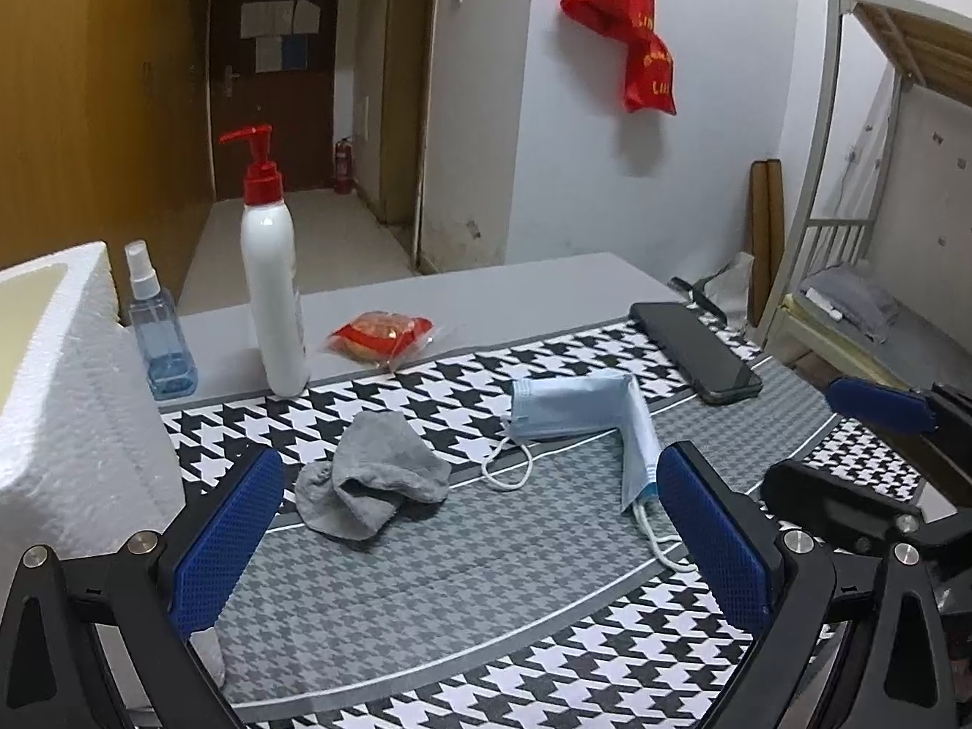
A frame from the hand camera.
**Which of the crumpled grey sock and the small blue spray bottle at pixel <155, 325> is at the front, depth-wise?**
crumpled grey sock

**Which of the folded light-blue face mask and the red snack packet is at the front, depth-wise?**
folded light-blue face mask

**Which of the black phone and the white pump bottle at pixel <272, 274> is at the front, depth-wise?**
white pump bottle

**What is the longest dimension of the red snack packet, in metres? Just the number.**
0.076

